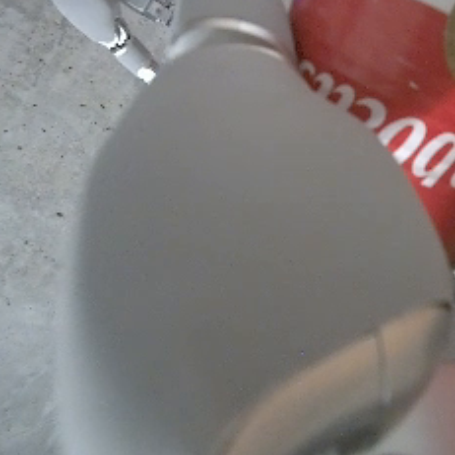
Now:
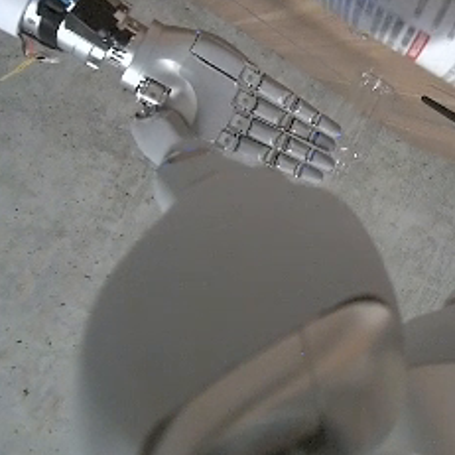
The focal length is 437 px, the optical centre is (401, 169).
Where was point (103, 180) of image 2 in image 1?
[11, 40]
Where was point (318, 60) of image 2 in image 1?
out of view
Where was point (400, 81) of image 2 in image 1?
out of view
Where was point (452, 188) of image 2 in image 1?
hidden
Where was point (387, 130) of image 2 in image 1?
hidden
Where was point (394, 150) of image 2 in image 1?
hidden
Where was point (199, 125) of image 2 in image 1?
out of view
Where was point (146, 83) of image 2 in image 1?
out of view
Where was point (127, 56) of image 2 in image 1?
out of view
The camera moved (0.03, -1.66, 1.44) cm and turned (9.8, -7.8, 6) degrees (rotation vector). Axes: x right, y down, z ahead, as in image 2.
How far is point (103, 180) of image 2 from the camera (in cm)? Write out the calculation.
Same point in image 1: (11, 40)
Lens distortion: small, but non-square pixels can throw off triangulation
Depth by eye ≈ 77.6 cm
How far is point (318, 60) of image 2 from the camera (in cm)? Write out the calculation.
Same point in image 1: out of view, so can't triangulate
Depth by eye ≈ 70.0 cm
